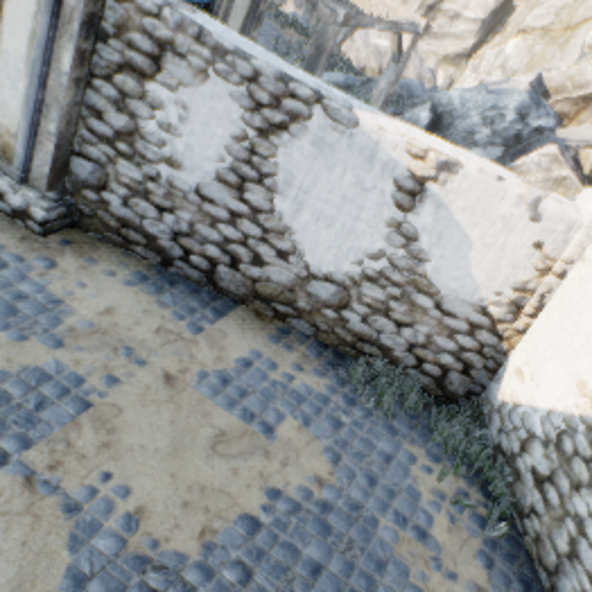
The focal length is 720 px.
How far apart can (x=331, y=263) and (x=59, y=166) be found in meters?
3.47

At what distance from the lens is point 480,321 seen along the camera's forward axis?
8.92 metres

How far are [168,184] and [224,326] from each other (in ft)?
6.02

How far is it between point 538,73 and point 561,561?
629 inches

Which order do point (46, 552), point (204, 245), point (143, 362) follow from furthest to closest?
point (204, 245) > point (143, 362) > point (46, 552)

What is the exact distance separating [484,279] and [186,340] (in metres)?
3.63

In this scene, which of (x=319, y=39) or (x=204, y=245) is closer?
(x=204, y=245)

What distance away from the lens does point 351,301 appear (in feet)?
30.3

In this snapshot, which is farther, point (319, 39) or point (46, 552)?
point (319, 39)

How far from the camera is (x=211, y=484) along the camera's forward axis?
693cm

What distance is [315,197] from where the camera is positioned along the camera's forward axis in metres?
8.72

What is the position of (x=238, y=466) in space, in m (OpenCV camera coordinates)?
(-0.56, 1.75, 7.25)

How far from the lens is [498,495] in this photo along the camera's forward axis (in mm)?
8296

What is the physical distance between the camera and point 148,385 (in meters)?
7.74

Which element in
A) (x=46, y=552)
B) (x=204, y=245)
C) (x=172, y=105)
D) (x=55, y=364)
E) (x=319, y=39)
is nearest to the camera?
(x=46, y=552)

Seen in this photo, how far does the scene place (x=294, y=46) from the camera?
20.8 metres

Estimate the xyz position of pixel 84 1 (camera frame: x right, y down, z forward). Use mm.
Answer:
(-2145, -3003, 8038)

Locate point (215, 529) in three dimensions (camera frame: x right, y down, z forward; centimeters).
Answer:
(-71, 216, 651)

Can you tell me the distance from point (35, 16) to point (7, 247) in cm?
252

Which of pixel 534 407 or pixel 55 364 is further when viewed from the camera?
pixel 534 407

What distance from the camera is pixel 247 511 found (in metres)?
6.81

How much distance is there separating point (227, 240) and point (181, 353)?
166 cm

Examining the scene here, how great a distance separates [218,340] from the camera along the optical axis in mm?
8812
